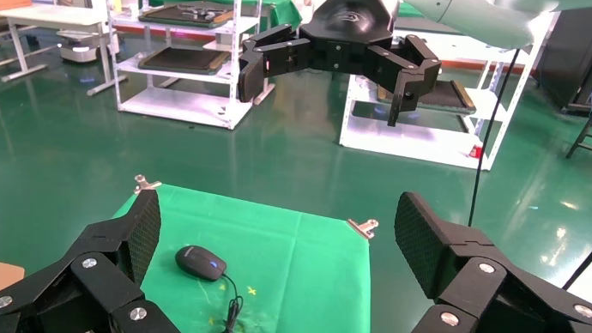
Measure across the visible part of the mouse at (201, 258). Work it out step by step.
Actual size: about 5.0 cm
Opposite edges: (194, 275), (206, 249)
Size in the image = sqrt((206 - 194)^2 + (275 - 249)^2) = 29 px
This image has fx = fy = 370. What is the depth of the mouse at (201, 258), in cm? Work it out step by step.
Distance = focal length * actual size / size in the image = 370 * 5.0 / 29 = 63.8 cm
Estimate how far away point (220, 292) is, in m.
0.663
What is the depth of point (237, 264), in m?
0.718
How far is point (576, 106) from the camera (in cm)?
275.4
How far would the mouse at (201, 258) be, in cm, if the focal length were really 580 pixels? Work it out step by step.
Distance = focal length * actual size / size in the image = 580 * 5.0 / 29 = 100.0 cm
